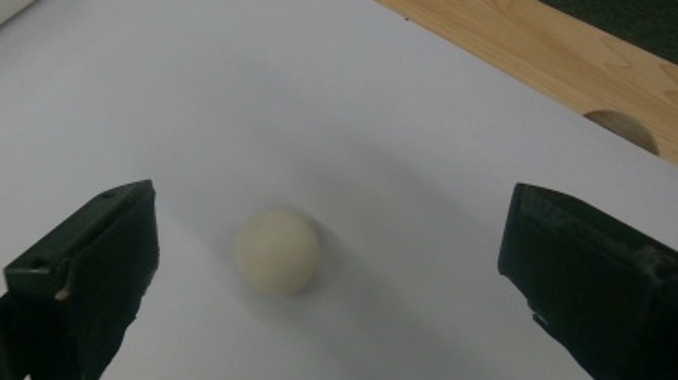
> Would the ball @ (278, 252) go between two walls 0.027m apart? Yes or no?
no
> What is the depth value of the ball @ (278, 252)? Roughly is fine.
0.18m
